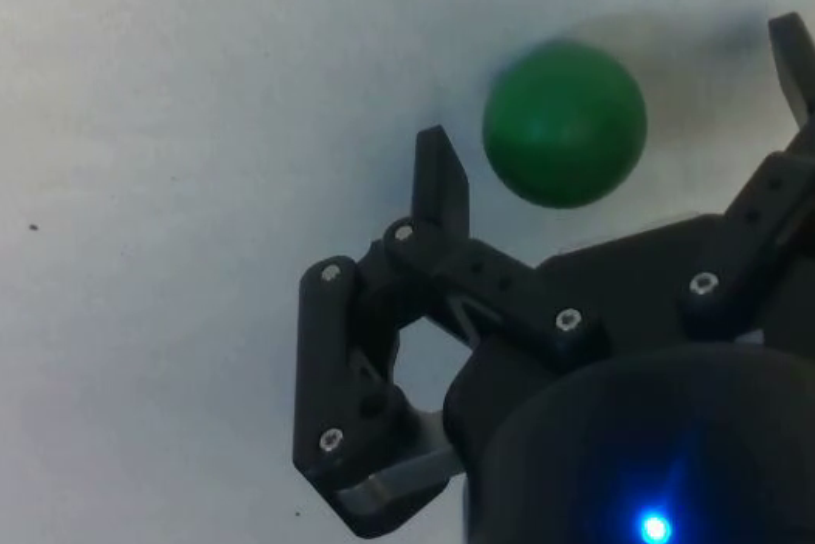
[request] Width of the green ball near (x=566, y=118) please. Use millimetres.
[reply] 42
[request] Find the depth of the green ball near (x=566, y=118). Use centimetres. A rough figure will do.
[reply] 23
